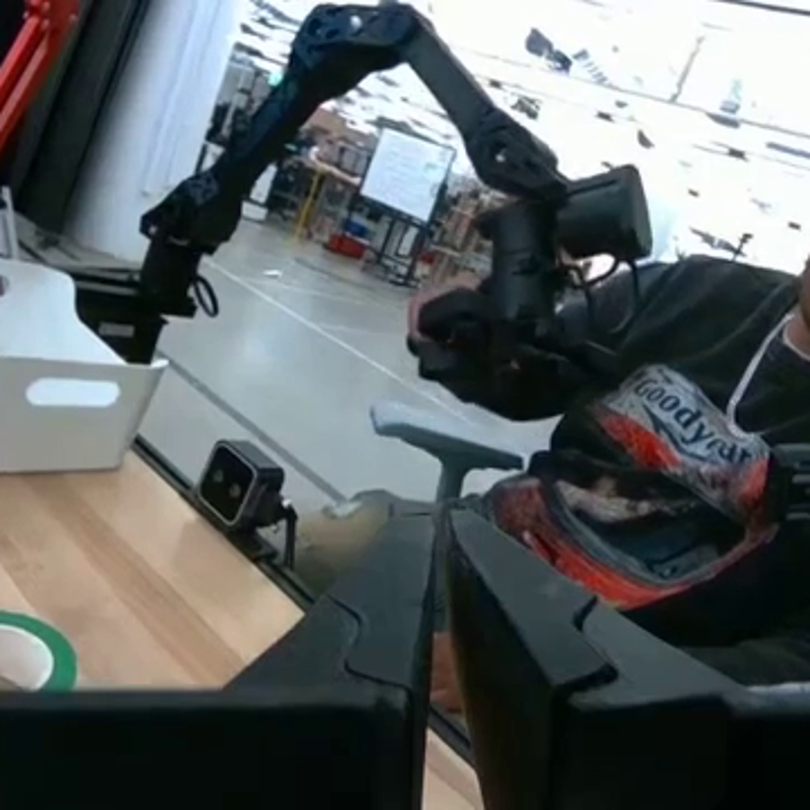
Up or down, going by the wrist camera, to point the end effector at the green tape @ (3, 644)? Tell me briefly.
Down, in the camera frame.
Forward gap along the gripper's axis between gripper tips and the green tape @ (3, 644)? A rough figure will do. Answer in a sentence.
It's 151 mm.
How far sideways must you move the gripper to be aligned with the green tape @ (3, 644)? A rough figure will do. Tell me briefly.
164 mm to the left, roughly.
